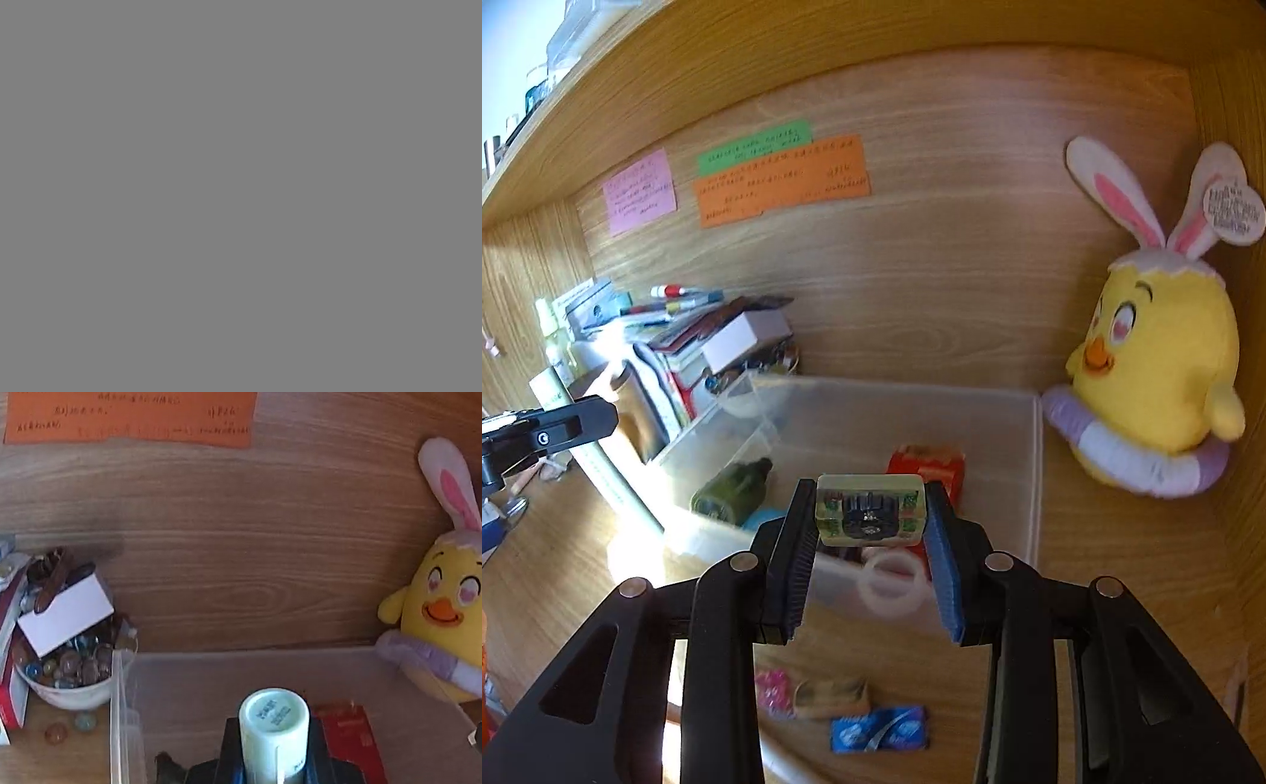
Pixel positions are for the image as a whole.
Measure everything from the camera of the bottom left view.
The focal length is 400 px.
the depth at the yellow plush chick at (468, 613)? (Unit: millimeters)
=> It's 330 mm away.
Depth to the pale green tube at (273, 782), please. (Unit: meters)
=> Maybe 0.093 m.
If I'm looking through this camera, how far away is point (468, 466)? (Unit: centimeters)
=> Maybe 39.6 cm.
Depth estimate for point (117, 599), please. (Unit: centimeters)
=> It's about 36.7 cm away.
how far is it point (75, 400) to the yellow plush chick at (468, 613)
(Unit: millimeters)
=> Straight line: 391 mm.
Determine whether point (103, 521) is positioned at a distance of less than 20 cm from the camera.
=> no
